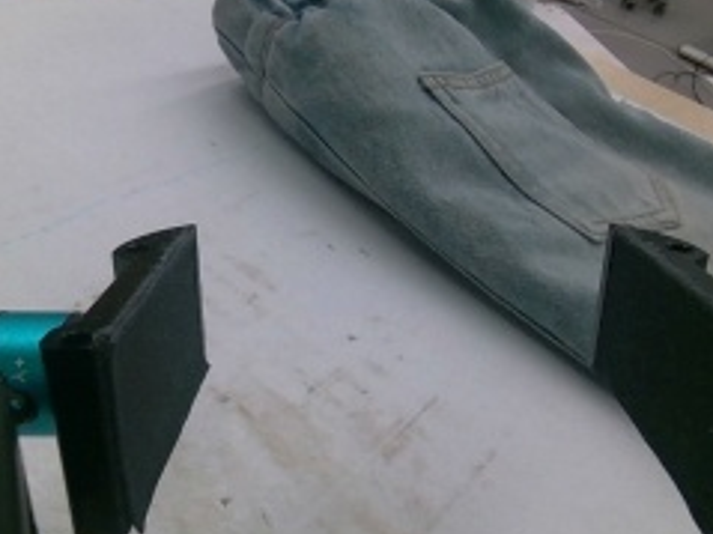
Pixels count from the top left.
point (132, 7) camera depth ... 37.5 centimeters
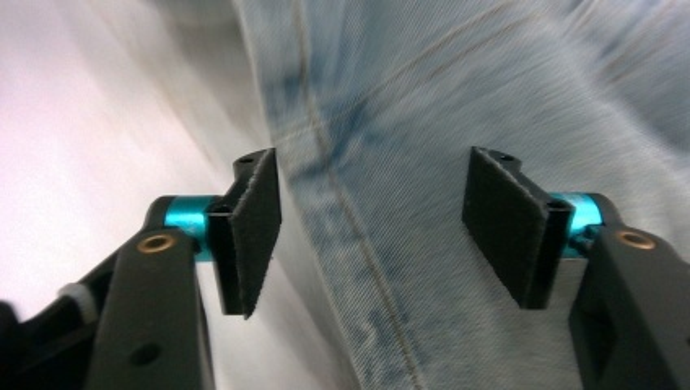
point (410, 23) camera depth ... 15.2 centimeters
